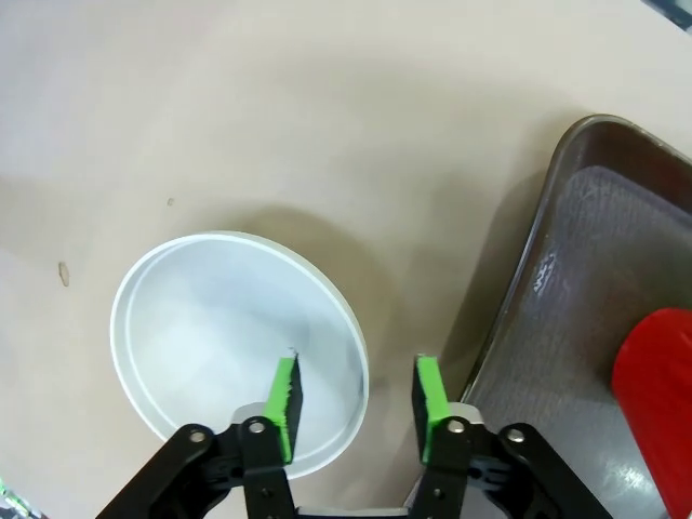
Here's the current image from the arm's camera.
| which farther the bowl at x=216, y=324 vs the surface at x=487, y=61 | the bowl at x=216, y=324 |
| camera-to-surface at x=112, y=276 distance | 197 mm |
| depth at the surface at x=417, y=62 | 152 mm |
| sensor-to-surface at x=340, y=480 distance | 215 mm |
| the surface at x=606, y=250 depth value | 161 mm |
